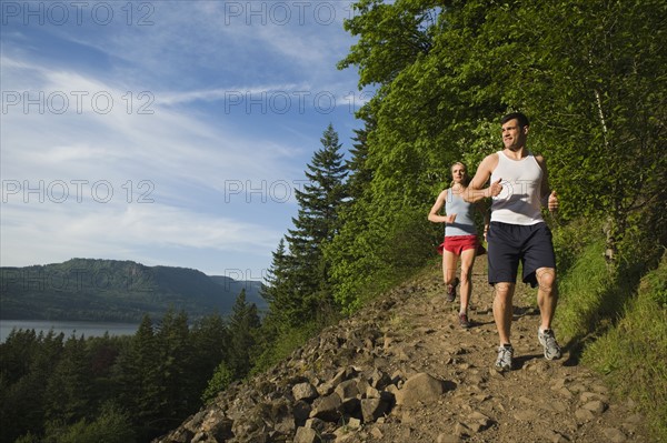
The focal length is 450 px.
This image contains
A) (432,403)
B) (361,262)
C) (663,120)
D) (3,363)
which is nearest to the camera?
(432,403)

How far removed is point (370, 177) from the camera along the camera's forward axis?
37281mm

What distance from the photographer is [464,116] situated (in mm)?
13797

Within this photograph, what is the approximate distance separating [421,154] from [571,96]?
9387 millimetres

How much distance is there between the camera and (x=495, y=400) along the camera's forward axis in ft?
13.2

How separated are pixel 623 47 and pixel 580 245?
10.6 feet

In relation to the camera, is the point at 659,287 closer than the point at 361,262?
Yes

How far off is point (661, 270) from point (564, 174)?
4.72 feet

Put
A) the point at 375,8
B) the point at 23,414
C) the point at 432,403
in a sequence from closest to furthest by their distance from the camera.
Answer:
the point at 432,403
the point at 375,8
the point at 23,414

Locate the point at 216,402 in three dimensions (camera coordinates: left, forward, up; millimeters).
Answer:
(2076, 7977, -3208)

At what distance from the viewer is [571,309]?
554 cm

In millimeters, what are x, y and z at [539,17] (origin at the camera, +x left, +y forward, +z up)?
(-2569, 5613, 2548)

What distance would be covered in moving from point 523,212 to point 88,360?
85.0m

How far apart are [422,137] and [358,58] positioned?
332 centimetres

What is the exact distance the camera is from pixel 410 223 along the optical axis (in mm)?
18047

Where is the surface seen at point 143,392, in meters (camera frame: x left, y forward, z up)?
(27.18, 64.62, -24.55)

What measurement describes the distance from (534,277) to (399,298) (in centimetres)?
543

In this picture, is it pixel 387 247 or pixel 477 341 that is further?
pixel 387 247

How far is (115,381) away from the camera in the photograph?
2795 inches

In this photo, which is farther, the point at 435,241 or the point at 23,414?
the point at 23,414

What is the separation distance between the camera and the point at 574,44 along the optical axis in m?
5.48

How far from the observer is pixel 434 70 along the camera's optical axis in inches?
489

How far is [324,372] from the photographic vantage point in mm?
5344
